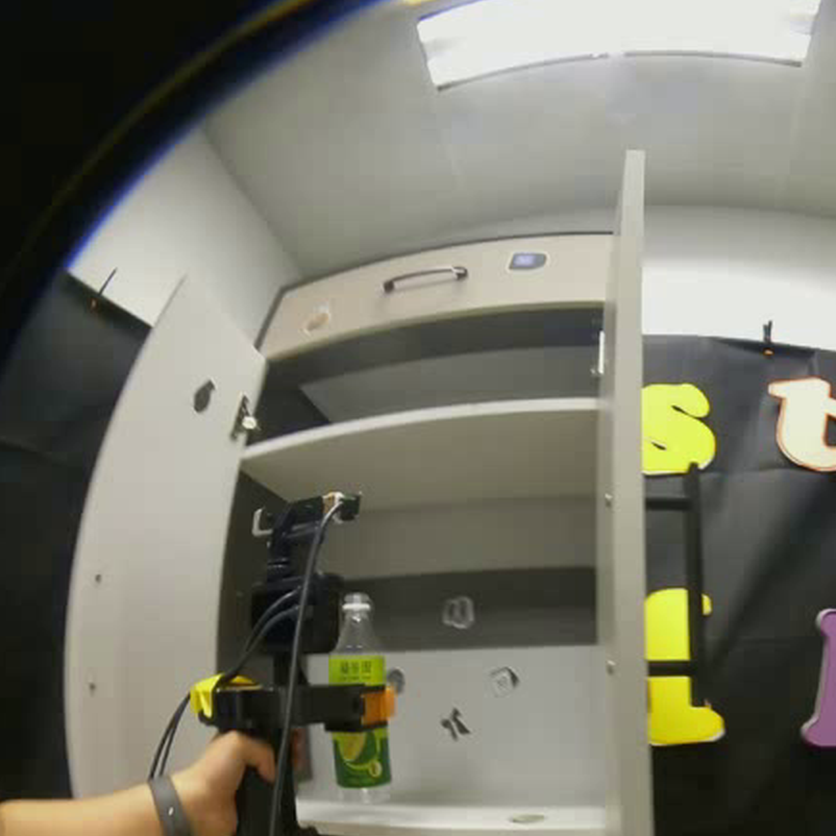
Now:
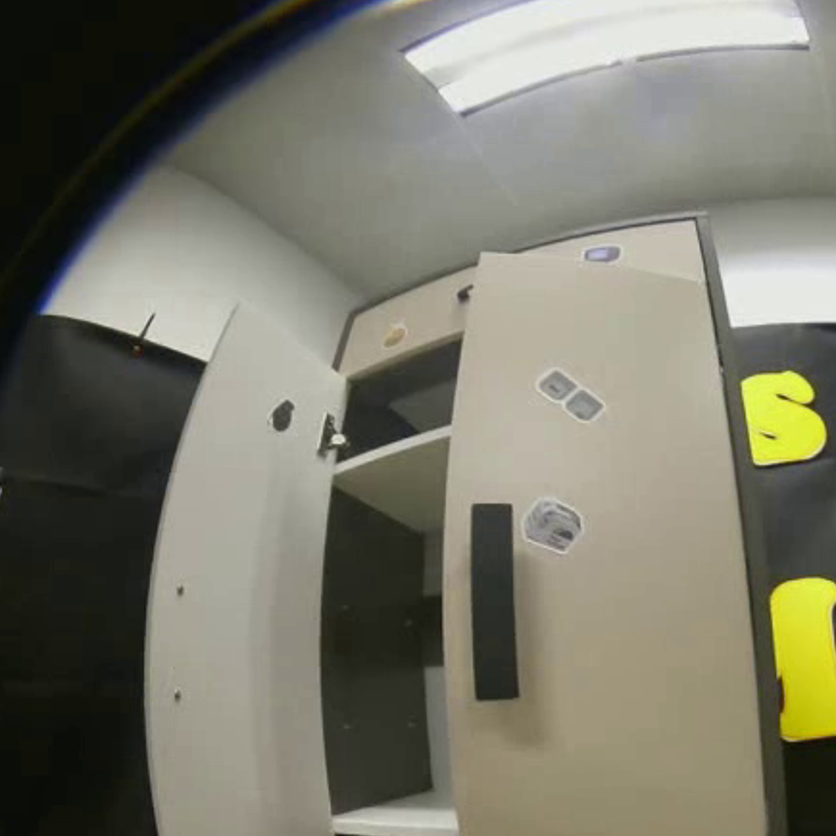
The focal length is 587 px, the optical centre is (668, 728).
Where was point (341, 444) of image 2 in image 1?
[251, 428]
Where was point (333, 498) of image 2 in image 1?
[238, 484]
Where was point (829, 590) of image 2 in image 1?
[697, 602]
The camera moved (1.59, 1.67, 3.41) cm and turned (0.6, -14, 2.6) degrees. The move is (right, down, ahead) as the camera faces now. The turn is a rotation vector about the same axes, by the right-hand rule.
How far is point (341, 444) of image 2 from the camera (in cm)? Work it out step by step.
Match in image 1: (251, 428)
Lens distortion: too large to triangulate
Depth by eye: about 56.6 cm
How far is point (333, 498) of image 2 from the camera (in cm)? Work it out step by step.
Match in image 1: (238, 484)
Lens distortion: too large to triangulate
Depth by eye: about 60.0 cm
